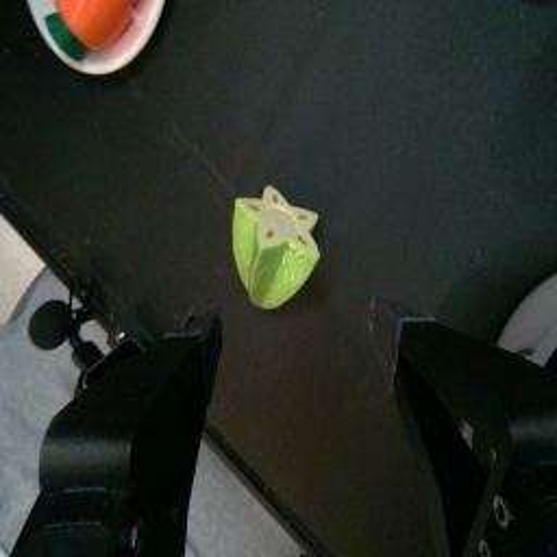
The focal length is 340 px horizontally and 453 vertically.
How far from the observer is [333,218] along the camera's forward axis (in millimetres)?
200

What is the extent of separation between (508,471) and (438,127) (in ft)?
0.477

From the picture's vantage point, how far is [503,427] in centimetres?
7.2

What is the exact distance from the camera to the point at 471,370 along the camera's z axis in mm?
84

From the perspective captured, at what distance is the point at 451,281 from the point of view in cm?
18.7

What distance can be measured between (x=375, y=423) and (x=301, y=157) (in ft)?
0.423

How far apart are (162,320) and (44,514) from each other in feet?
0.587

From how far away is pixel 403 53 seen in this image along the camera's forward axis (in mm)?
179

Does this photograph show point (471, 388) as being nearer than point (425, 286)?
Yes

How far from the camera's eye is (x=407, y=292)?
19.5 cm

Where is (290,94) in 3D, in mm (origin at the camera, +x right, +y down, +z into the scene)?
(7, -80, 198)

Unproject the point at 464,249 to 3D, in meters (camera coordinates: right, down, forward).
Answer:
(0.101, -0.012, 0.183)

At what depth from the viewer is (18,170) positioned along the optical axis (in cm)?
26.1

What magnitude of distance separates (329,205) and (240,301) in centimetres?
7.4

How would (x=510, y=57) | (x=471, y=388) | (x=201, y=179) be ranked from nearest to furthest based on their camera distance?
(x=471, y=388), (x=510, y=57), (x=201, y=179)

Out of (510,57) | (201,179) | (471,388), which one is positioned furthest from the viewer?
(201,179)

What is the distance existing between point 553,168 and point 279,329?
0.522 feet

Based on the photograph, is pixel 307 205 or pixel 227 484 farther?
pixel 227 484

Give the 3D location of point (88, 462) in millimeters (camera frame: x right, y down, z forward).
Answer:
(-39, 28, 70)

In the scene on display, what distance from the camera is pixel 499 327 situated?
0.184 m

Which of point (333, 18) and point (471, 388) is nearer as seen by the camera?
point (471, 388)

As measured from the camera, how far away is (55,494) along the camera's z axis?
7.0cm

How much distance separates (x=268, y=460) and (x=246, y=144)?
158 mm
